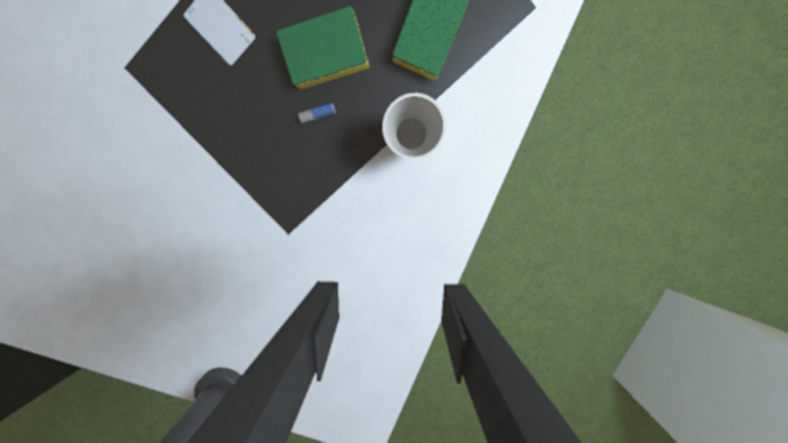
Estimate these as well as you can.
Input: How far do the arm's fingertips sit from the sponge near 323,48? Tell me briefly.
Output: Distance is 36.6 centimetres.
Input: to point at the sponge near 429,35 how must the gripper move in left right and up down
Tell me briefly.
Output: 4.7 centimetres to the right and 19.8 centimetres up.
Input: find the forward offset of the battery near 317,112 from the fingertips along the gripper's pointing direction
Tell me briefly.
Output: 31.2 centimetres more.
